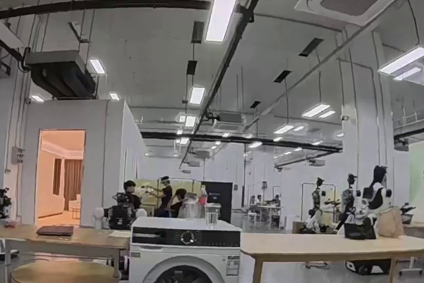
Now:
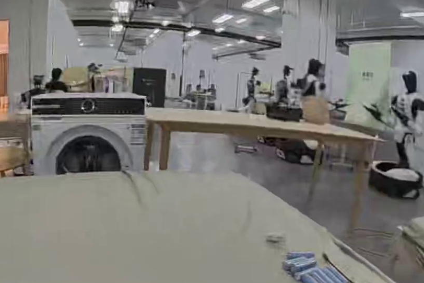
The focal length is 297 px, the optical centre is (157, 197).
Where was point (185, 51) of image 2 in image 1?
[246, 161]
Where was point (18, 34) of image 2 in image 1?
[93, 144]
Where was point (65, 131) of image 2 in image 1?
[163, 260]
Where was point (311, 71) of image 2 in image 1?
[376, 179]
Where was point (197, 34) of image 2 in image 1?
[258, 145]
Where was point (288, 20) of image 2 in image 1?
[347, 126]
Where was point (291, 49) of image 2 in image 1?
[352, 155]
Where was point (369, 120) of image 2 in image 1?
out of view
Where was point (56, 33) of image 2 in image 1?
[128, 145]
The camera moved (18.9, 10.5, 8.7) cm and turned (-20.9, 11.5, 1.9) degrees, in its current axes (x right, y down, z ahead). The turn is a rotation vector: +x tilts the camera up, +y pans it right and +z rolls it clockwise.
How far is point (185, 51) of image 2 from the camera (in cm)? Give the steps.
Match in image 1: (246, 161)
Lens distortion: too large to triangulate
Estimated depth ≈ 726.6 cm
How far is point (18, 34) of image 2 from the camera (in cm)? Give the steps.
Match in image 1: (93, 144)
Lens distortion: too large to triangulate
Estimated depth ≈ 519.0 cm
